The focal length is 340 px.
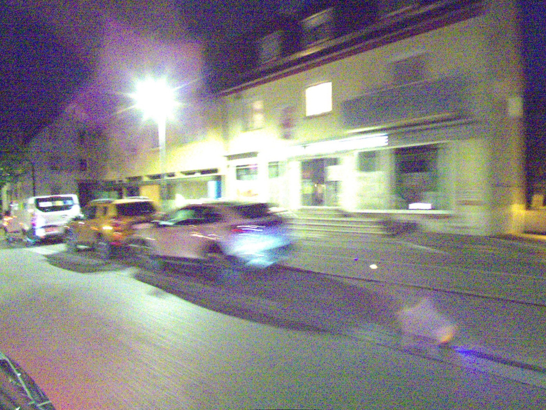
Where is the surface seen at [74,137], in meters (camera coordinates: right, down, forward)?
(-20.81, -6.91, 36.63)

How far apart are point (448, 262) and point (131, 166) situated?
24.3m

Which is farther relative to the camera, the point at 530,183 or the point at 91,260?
the point at 530,183

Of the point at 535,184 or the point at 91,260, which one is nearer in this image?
the point at 91,260

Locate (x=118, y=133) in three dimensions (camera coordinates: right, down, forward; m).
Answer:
(-12.18, -5.49, 27.39)

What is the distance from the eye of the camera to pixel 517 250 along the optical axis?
7.62 m

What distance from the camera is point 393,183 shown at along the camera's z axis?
12.2 meters

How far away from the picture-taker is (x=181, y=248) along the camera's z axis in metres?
7.00

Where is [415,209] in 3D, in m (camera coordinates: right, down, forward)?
(4.88, 0.14, 11.47)

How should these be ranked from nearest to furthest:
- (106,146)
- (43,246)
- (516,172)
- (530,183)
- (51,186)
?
1. (43,246)
2. (516,172)
3. (530,183)
4. (106,146)
5. (51,186)

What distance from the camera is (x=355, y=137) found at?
12.9 metres

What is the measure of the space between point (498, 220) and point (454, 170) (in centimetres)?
342

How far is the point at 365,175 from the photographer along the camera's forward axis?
500 inches

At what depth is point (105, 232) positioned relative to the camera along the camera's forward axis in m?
9.40

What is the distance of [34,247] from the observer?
1349cm

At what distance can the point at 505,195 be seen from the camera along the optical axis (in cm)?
1329

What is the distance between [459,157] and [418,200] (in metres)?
1.90

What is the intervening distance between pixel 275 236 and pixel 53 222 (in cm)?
1168

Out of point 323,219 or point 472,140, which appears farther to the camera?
point 323,219

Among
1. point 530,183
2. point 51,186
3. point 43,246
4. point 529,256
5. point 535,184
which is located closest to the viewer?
point 529,256

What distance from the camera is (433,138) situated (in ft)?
36.0

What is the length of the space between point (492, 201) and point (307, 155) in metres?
7.18

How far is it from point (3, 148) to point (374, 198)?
69.1 ft
